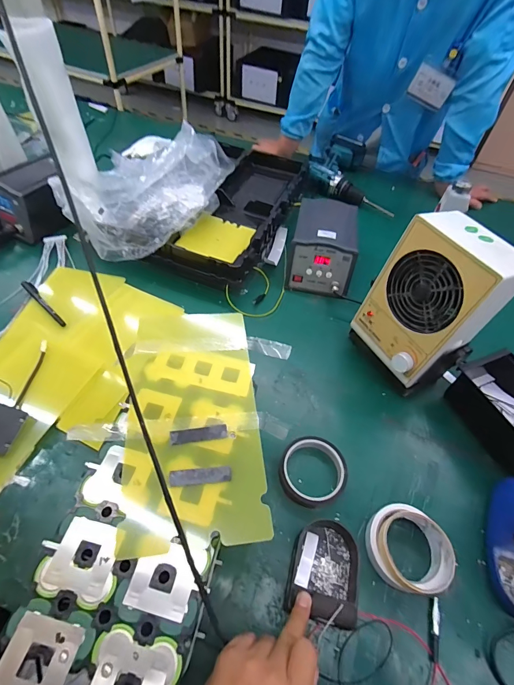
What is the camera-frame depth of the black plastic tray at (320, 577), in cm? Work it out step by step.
Edges: (321, 520), (321, 622)
Physical span across the view ≈ 11.8 cm
Span in the image = 622 - 520 = 102 px
Focal length ≈ 350 px
Distance from the camera = focal length × physical span / span in the image = 350 × 11.8 / 102 = 40.5 cm
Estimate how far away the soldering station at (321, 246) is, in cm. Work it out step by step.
Edges: (321, 198), (322, 295)
Physical span across the view ≈ 20.5 cm
Span in the image = √((322 - 321)² + (295 - 198)²) = 97 px
Distance from the camera = focal length × physical span / span in the image = 350 × 20.5 / 97 = 74.0 cm
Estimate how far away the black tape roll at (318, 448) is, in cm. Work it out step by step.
Edges: (313, 436), (313, 508)
Physical span across the view ≈ 10.0 cm
Span in the image = 508 - 436 = 72 px
Distance from the camera = focal length × physical span / span in the image = 350 × 10.0 / 72 = 48.6 cm
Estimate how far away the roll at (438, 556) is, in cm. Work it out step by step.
Edges: (410, 505), (410, 593)
Physical span across the view ≈ 10.8 cm
Span in the image = 593 - 505 = 88 px
Distance from the camera = focal length × physical span / span in the image = 350 × 10.8 / 88 = 43.0 cm
